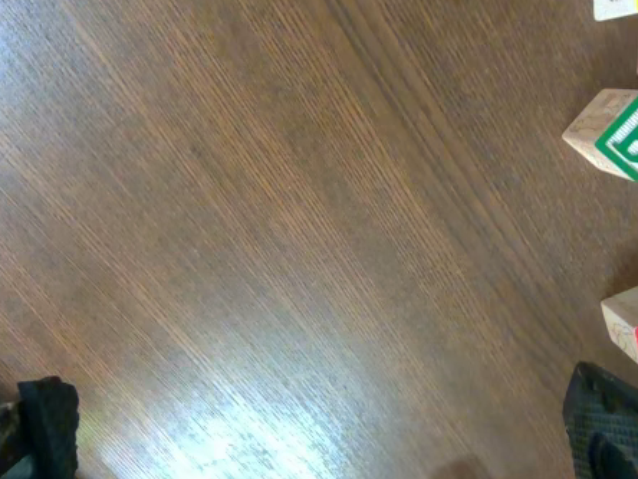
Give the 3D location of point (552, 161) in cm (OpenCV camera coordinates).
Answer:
(12.3, -4.1, 24.8)

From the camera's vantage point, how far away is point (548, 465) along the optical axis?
31.3 cm

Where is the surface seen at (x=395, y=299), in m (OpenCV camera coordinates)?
(0.045, 0.035, 0.275)

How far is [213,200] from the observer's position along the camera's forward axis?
0.256 metres

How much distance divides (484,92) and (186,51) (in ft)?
0.499

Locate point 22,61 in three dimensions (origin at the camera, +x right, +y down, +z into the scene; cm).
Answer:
(-15.2, -9.1, 23.3)

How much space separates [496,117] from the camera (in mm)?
241

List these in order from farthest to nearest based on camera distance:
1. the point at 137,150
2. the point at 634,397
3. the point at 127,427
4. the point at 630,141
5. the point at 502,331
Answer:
the point at 127,427, the point at 502,331, the point at 137,150, the point at 630,141, the point at 634,397

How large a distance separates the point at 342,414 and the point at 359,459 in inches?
1.50

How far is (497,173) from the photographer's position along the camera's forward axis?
0.250 meters

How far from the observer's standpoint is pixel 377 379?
0.292 meters

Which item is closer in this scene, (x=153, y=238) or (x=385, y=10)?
(x=385, y=10)

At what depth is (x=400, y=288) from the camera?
0.272m

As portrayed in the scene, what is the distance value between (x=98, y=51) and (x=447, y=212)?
200 mm

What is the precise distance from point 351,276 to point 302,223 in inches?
1.67

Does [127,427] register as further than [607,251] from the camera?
Yes

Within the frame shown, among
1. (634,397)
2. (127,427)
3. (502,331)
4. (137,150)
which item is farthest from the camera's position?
(127,427)

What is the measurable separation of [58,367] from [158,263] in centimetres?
10.3

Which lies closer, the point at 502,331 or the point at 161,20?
the point at 161,20

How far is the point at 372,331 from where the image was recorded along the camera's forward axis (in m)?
0.282

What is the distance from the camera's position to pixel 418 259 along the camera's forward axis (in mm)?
266

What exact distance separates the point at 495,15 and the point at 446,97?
0.043 meters

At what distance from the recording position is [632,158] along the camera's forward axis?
216 mm
